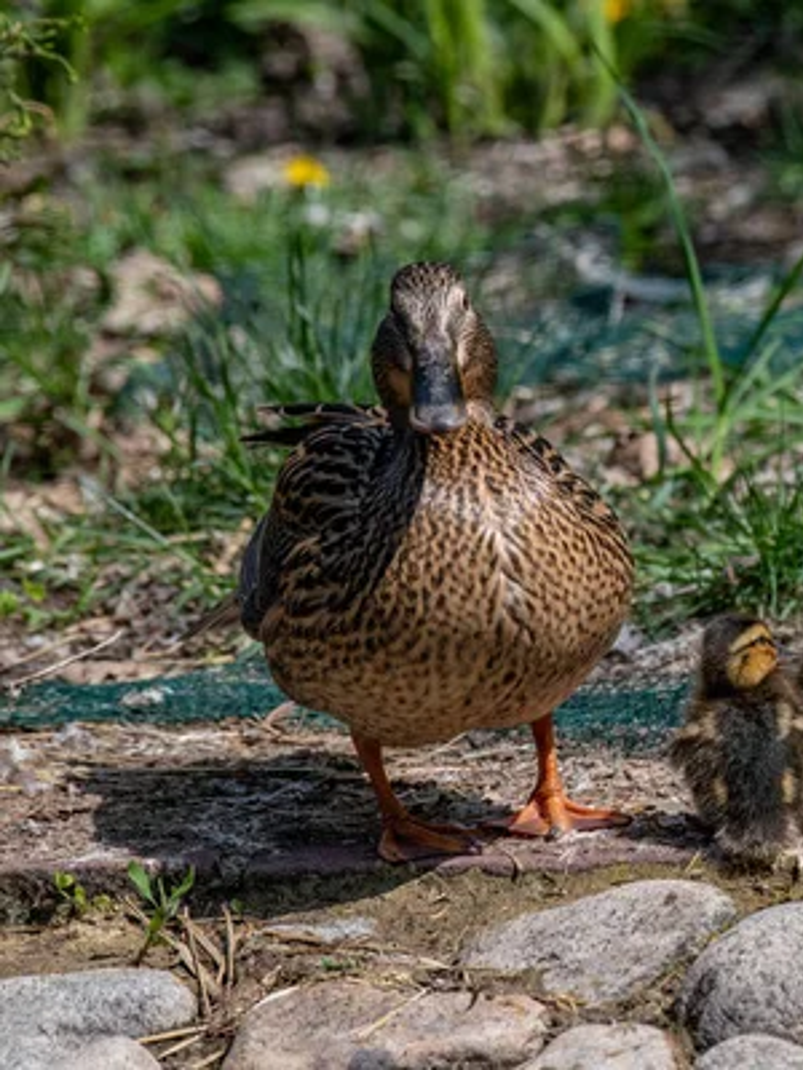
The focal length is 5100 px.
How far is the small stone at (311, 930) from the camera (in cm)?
957.8
